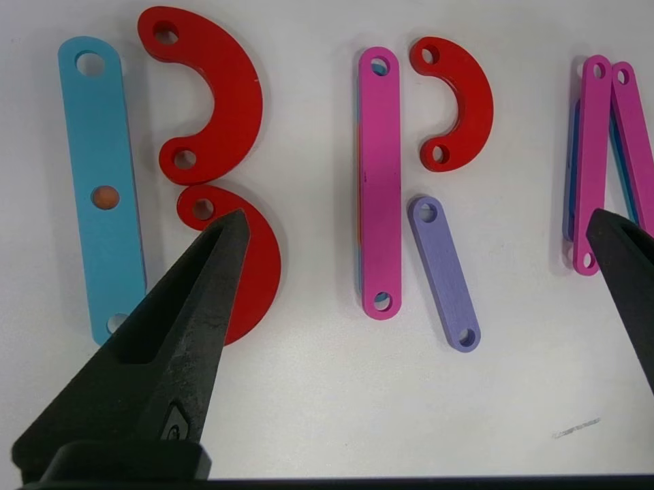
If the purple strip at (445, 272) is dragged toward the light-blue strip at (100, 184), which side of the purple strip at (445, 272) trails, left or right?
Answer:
right
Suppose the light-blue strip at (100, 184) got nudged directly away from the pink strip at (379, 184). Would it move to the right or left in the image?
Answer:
left
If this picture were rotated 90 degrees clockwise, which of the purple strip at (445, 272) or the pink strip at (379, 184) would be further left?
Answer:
the purple strip
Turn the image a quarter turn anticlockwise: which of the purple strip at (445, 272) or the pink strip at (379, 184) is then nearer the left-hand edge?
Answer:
the pink strip
